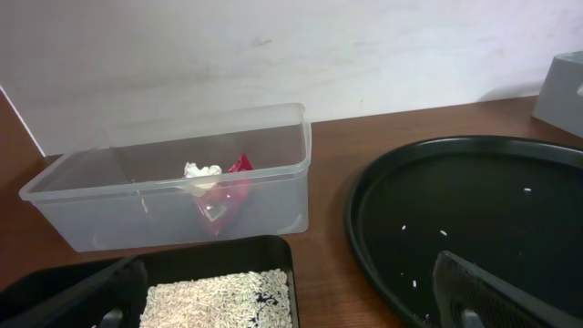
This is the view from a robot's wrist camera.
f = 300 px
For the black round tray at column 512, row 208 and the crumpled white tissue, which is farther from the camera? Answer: crumpled white tissue
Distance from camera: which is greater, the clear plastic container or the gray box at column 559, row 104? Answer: gray box
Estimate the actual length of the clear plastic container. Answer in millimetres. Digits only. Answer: 299
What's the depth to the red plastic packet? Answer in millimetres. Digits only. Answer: 311
